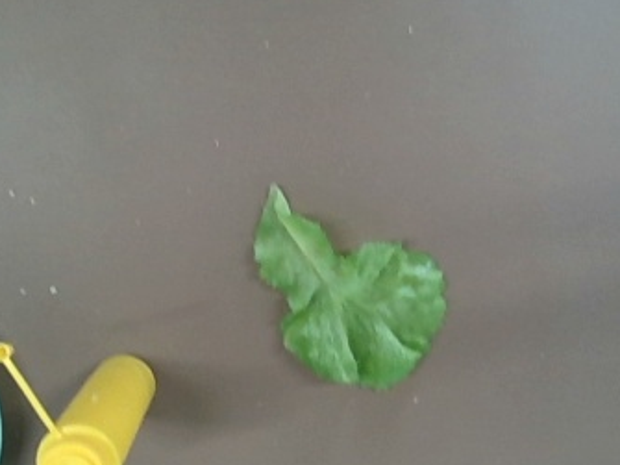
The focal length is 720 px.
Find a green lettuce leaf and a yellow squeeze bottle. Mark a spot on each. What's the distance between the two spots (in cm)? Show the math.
Green lettuce leaf: at (367, 306), depth ≈ 53.0 cm
Yellow squeeze bottle: at (84, 452), depth ≈ 39.6 cm
Difference in the image plane ≈ 18.5 cm
Depth difference = 53.0 - 39.6 = 13.4 cm
Straight-line distance = √(difference in the image plane² + depth difference²) = √(18.5² + 13.4²) = 22.8 cm
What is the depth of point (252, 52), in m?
0.512
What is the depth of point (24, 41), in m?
0.507
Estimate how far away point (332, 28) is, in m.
0.510
